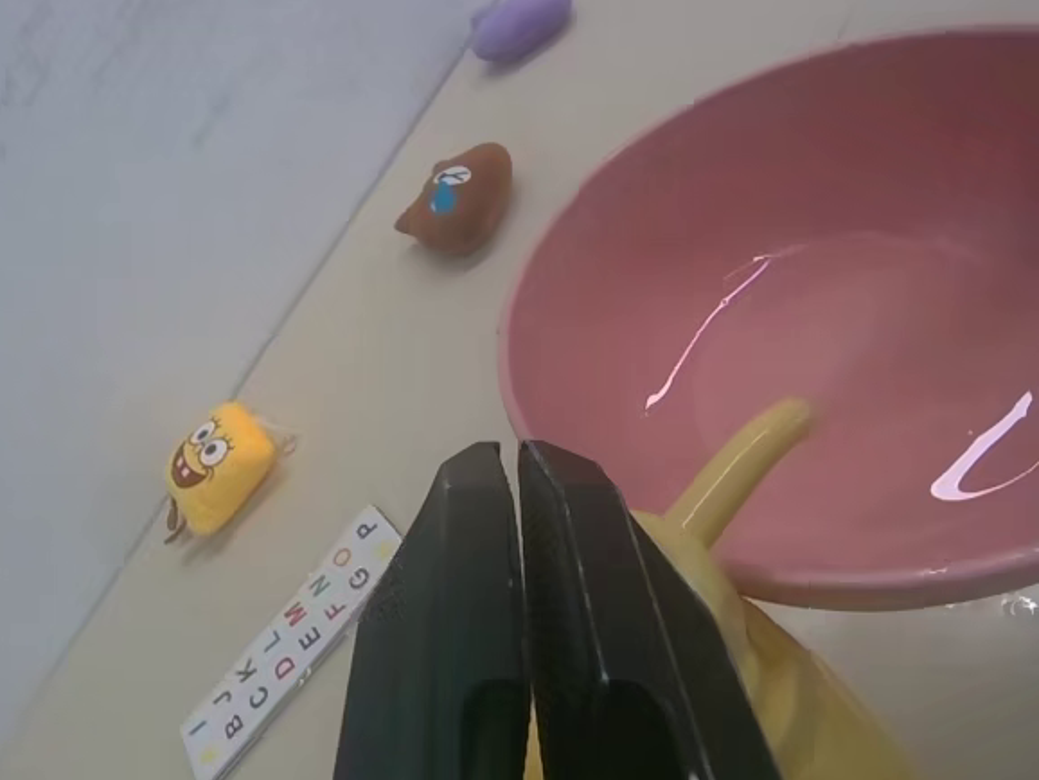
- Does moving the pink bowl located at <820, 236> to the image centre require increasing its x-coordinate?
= no
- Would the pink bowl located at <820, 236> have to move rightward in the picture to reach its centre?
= no
